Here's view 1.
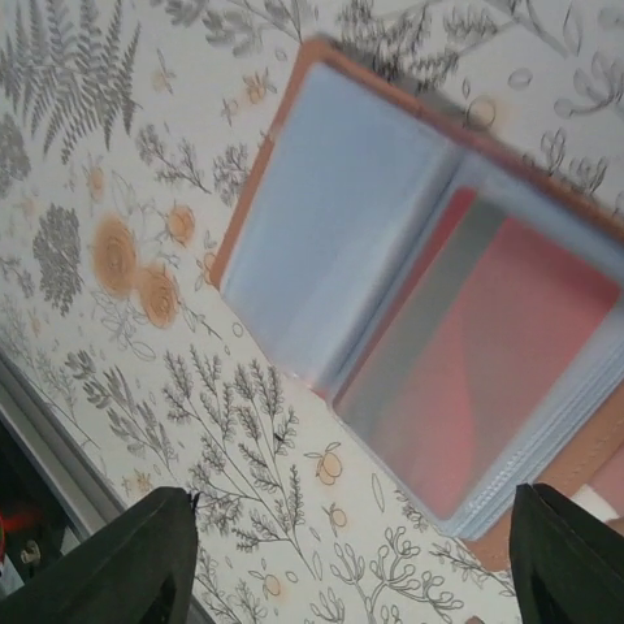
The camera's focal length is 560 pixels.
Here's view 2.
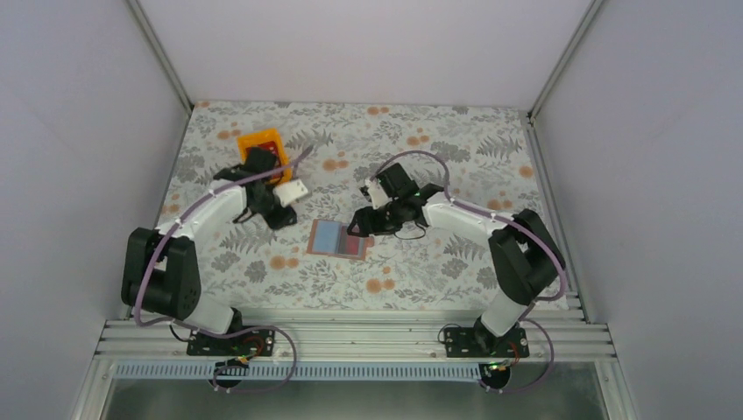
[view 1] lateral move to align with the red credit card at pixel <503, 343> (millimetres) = 39 to the right
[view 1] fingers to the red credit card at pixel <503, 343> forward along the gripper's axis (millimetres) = 66
